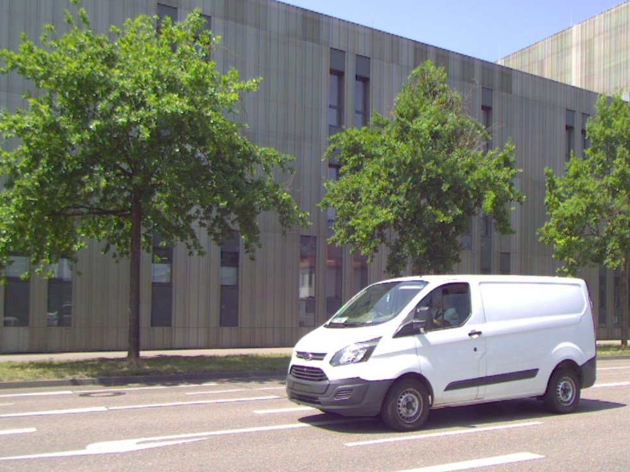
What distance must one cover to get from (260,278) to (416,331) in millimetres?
17655

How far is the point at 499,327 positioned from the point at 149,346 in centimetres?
1588

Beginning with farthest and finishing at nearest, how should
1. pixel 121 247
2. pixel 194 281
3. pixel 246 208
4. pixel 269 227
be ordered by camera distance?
1. pixel 269 227
2. pixel 194 281
3. pixel 121 247
4. pixel 246 208

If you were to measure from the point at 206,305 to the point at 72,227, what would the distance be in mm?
6481

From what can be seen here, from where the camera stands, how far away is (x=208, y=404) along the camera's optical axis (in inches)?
380

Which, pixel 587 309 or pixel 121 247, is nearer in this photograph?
pixel 587 309

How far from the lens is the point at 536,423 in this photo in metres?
7.67

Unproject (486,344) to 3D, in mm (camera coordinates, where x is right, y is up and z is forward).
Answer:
(2316, -1407, 8442)

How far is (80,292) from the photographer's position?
72.3 ft

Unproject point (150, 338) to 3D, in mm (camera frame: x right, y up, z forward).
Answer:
(-5992, -3617, 23020)

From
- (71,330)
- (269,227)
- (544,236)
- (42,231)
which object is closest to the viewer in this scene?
(42,231)

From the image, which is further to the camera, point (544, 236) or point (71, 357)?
point (544, 236)

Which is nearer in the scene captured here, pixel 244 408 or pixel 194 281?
pixel 244 408

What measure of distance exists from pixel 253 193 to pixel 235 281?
949cm

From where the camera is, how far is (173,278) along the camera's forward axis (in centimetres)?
2365

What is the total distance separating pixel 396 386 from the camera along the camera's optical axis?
25.2ft

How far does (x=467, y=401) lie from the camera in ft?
32.1

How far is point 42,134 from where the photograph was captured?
45.1 ft

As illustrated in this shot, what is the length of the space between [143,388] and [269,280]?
1349 cm

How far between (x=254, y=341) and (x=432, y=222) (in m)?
9.29

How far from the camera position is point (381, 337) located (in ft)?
25.9

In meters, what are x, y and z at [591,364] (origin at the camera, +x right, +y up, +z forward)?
(4.34, -1.93, 9.72)

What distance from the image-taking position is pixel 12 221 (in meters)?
14.0
